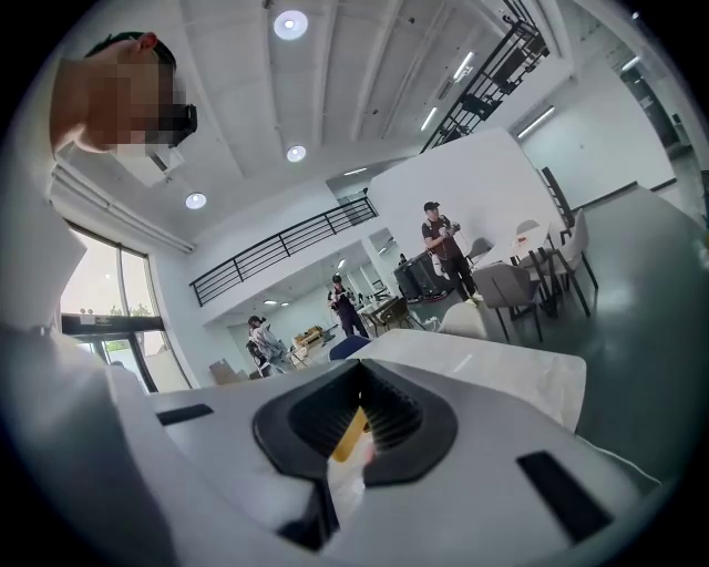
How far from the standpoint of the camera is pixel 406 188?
3350 millimetres

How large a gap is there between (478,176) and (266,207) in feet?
16.494

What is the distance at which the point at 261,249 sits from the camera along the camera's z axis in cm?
409.6

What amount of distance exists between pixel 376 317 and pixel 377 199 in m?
3.352

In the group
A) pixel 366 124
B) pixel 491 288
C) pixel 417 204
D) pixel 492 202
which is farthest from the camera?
pixel 366 124

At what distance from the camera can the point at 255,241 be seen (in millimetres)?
4078

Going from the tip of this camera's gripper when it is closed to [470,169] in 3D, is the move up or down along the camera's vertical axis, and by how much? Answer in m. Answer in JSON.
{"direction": "up", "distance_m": 1.775}

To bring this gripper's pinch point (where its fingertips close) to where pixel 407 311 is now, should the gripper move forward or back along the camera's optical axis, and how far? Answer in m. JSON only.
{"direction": "forward", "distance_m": 2.381}

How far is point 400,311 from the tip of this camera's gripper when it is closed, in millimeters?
2463

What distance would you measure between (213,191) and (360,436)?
6154mm

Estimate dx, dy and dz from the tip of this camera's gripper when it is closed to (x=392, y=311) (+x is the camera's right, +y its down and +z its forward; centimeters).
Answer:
(49.3, 40.5, 231.6)

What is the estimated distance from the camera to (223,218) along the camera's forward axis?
388.3 cm

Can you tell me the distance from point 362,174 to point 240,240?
4.370m

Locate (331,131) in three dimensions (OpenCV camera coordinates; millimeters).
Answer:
(-859, -4587, 4083)

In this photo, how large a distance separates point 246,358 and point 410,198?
629.8 cm

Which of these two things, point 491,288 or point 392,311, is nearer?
point 491,288

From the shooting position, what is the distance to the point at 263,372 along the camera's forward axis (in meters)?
2.065

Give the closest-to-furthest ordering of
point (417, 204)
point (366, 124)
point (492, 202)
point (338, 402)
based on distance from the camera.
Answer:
point (338, 402)
point (492, 202)
point (417, 204)
point (366, 124)

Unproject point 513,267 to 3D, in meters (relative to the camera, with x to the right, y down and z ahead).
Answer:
(1.000, -0.087, 0.863)

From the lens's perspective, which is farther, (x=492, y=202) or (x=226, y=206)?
(x=226, y=206)

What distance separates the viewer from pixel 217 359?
327.8 cm

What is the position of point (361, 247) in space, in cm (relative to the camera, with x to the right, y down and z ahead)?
(5.7, -99.8, 494.8)

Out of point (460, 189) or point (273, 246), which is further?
point (273, 246)

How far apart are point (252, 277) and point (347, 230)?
290.8 cm

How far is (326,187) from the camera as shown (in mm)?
4686

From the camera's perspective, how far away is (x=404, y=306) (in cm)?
248.7

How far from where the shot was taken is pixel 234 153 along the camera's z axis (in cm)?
311.2
